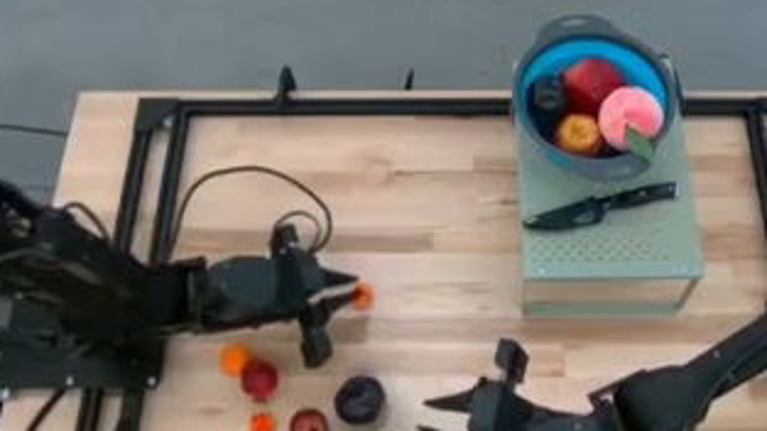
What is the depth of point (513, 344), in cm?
81.5
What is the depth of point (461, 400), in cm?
81.9
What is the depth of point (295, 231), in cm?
99.0
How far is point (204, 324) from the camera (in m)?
0.905
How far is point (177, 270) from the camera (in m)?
0.890
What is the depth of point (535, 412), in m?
0.769
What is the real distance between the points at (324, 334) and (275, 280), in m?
0.088
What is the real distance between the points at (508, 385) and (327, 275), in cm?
30.2
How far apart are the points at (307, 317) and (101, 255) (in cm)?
26.8
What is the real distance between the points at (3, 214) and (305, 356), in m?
0.368
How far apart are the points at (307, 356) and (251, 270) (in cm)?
14.6
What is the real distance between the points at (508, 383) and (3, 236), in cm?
51.5
